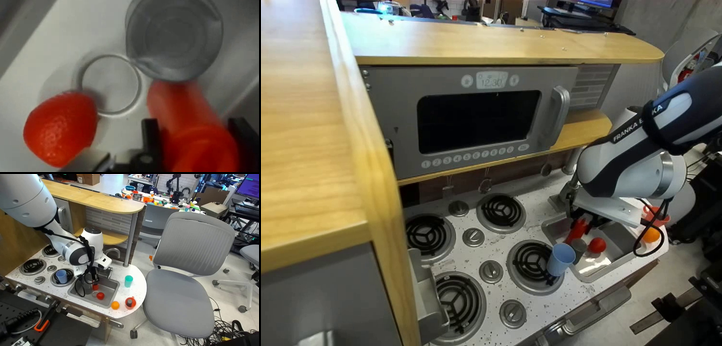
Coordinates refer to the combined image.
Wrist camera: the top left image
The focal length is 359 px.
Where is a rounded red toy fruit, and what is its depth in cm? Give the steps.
Pixel: (62, 129)
Endpoints: (32, 152), (94, 101)
Size in pixels = sqrt((94 - 32)^2 + (152 - 101)^2) = 80 px
True size: about 4.7 cm
Distance = focal length * true size / size in pixels = 359 * 4.7 / 80 = 21.1 cm
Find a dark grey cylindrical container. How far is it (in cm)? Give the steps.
Pixel: (174, 35)
Endpoints: (125, 29), (222, 38)
Size in pixels = sqrt((222 - 125)^2 + (38 - 29)^2) = 97 px
True size: about 4.1 cm
Distance = focal length * true size / size in pixels = 359 * 4.1 / 97 = 15.2 cm
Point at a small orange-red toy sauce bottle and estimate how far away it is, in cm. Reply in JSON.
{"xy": [193, 136], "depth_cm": 14.4}
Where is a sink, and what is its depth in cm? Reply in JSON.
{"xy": [84, 14], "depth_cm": 21.3}
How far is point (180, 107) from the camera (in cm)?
16.6
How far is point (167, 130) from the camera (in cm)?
15.5
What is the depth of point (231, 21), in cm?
21.1
